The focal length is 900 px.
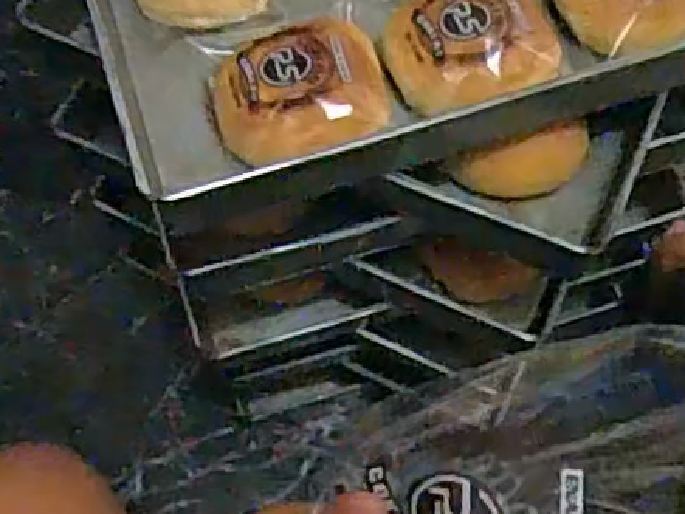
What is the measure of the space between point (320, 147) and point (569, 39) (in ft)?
0.58

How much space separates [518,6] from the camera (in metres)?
0.53

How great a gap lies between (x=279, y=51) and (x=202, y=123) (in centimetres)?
6.8

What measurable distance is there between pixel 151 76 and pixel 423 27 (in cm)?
16.9

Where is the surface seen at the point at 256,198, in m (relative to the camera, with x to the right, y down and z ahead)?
(-0.052, -0.035, 0.537)

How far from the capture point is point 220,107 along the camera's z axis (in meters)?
0.52

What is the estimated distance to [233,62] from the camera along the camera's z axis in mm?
521

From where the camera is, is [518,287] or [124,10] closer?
[124,10]

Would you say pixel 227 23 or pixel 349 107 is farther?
pixel 227 23

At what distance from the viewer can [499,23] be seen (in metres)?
0.52

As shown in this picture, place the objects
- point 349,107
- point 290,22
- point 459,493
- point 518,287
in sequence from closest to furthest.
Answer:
point 459,493
point 349,107
point 290,22
point 518,287

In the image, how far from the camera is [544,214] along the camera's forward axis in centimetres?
58.9

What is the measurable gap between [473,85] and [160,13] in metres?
0.20

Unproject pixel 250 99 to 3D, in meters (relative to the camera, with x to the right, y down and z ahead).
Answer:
(-0.052, -0.089, 0.505)

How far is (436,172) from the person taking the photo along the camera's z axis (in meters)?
0.56

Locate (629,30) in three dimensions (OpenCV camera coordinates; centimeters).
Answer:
(17.1, -13.5, 53.3)

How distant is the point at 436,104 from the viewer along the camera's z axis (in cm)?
51.6

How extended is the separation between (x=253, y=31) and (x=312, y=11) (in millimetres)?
39

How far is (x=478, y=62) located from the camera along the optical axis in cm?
50.8

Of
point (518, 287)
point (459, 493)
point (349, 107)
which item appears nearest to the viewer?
point (459, 493)

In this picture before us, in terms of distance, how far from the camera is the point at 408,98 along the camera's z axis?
1.731 ft

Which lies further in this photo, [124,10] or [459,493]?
[124,10]

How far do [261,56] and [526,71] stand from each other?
0.15 m
